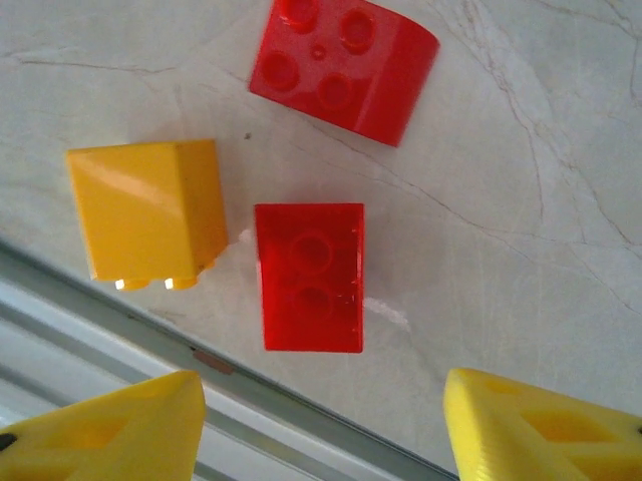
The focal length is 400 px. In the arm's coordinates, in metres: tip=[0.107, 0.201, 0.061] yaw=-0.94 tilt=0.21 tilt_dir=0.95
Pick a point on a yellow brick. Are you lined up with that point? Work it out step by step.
Yellow brick: pixel (145, 210)
Where the gripper would land: (328, 333)
Gap right in the image ~ -0.050 m
Gap up in the image ~ 0.039 m
Image right, in the arm's axes = (cos(yaw), sin(yaw)) = (cos(-0.94), sin(-0.94)) = (0.590, -0.808)
Image up, in the arm's axes = (-sin(yaw), cos(yaw)) = (0.808, 0.590)
Move = gap right * image right + gap up * image up = -0.050 * (0.590, -0.808) + 0.039 * (0.808, 0.590) = (0.002, 0.063) m
New position = tip + move = (0.107, 0.201) + (0.002, 0.063) = (0.109, 0.264) m
Distance to move = sqrt(0.002**2 + 0.063**2) = 0.063 m
Lined up (within 0.02 m)? 0.063 >= 0.02, so no
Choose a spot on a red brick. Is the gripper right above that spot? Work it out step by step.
Red brick: pixel (309, 276)
Where the gripper would land: (328, 333)
Gap right in the image ~ -0.006 m
Gap up in the image ~ 0.018 m
Image right, in the arm's axes = (cos(yaw), sin(yaw)) = (cos(-0.94), sin(-0.94)) = (0.590, -0.808)
Image up, in the arm's axes = (-sin(yaw), cos(yaw)) = (0.808, 0.590)
Move = gap right * image right + gap up * image up = -0.006 * (0.590, -0.808) + 0.018 * (0.808, 0.590) = (0.011, 0.015) m
New position = tip + move = (0.107, 0.201) + (0.011, 0.015) = (0.118, 0.216) m
Distance to move = sqrt(0.011**2 + 0.015**2) = 0.019 m
Lined up (within 0.02 m)? 0.019 < 0.02, so yes
